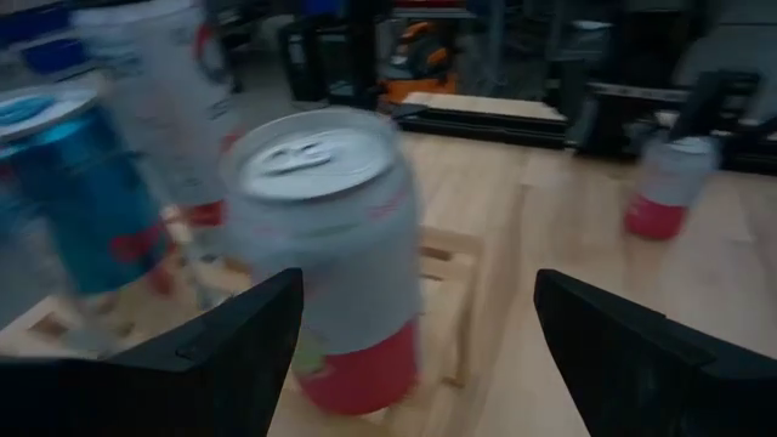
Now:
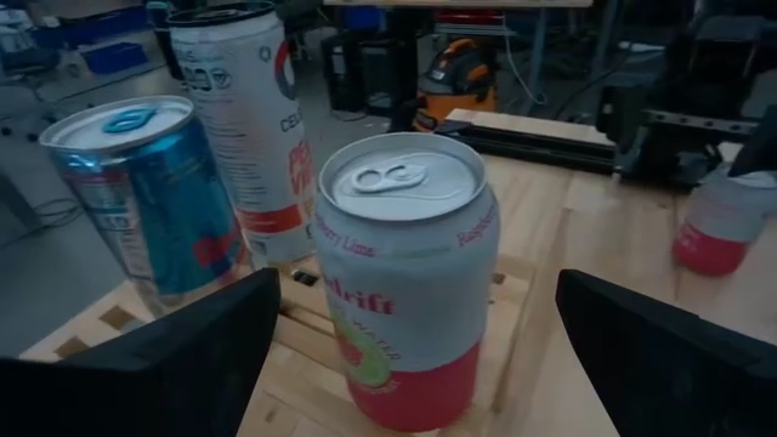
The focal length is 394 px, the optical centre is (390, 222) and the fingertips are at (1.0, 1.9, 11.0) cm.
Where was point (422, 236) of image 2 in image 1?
[329, 213]
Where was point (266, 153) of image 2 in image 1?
[194, 143]
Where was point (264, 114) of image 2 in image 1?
[186, 101]
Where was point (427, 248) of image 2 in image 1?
[335, 225]
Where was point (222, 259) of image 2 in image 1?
[146, 255]
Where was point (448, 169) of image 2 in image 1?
[360, 144]
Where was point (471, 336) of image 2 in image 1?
[401, 314]
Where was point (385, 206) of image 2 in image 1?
[290, 185]
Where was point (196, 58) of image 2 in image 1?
[105, 43]
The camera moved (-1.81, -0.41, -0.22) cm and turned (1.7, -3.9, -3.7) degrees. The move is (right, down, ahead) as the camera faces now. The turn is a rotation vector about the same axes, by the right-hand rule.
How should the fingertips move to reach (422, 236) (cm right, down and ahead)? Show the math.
Same point in image 1: (329, 213)
Lens distortion: small
Without the rotation = (329, 213) rotated by (-1.7, 3.9, 3.7) degrees = (357, 222)
Shift in x = 357 − 422 = -65 px
Pixels from centre = 357 − 390 = -33 px
Depth = (focal length × move right − pixels from centre × move ahead) ÷ shift = (394 × (-1.81) − (-33) × (-0.22)) ÷ (-65) = (-713.14 − 7.26) ÷ (-65) = -720.4 ÷ (-65) = 11.1 cm
Right of the camera = (x − centre x) × depth ÷ focal length = (422 − 390) × 11.1 ÷ 394 = 0.9 cm
Down from the camera = (y − centre y) × depth ÷ focal length = (236 − 222) × 11.1 ÷ 394 = 0.4 cm
Offset = (right, down, depth) − fingertips = (0.9, 0.4, 11.1) − (1.0, 1.9, 11.0) = (-0.1, -1.5, 0.1) cm
Is that point where the fingertips would close? maybe
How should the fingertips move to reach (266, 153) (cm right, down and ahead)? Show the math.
Same point in image 1: (194, 143)
Lens distortion: small
Without the rotation = (194, 143) rotated by (-1.7, 3.9, 3.7) degrees = (232, 146)
Shift in x = 232 − 266 = -34 px
Pixels from centre = 232 − 390 = -158 px
Depth = (focal length × move right − pixels from centre × move ahead) ÷ shift = (394 × (-1.81) − (-158) × (-0.22)) ÷ (-34) = (-713.14 − 34.76) ÷ (-34) = -747.9 ÷ (-34) = 22.0 cm
Right of the camera = (x − centre x) × depth ÷ focal length = (266 − 390) × 22.0 ÷ 394 = -6.9 cm
Down from the camera = (y − centre y) × depth ÷ focal length = (153 − 222) × 22.0 ÷ 394 = -3.9 cm
Offset = (right, down, depth) − fingertips = (-6.9, -3.9, 22.0) − (1.0, 1.9, 11.0) = (-7.9, -5.8, 11.0) cm
Is that point where the fingertips would close? no
